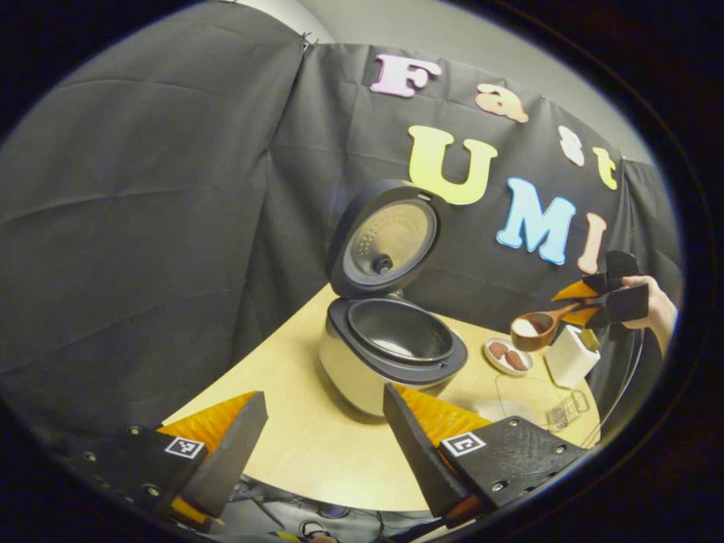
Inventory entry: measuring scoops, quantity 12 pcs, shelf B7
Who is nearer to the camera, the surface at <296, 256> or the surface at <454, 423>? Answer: The surface at <454, 423>.
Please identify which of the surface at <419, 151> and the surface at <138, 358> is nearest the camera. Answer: The surface at <138, 358>.
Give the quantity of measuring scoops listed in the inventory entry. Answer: 12 pcs
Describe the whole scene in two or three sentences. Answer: A rice cooker with its lid open stands on a light wooden table, with a small dish of reddish-brown items and a white container to its right. On the right, a second gripper with a hand behind it holds a brown ladle or scoop with something white in it. Black fabric hangs behind the table, with colourful letters on it spelling "Fast UMI".
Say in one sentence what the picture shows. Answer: A fisheye view from a gripper shows an open rice cooker on a wooden table, with another gripper holding a brown scoop nearby and a black backdrop behind.
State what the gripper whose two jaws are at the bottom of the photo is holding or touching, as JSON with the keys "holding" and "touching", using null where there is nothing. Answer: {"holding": null, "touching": null}
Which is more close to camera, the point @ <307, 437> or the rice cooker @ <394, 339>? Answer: The point @ <307, 437>.
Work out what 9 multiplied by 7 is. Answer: 63
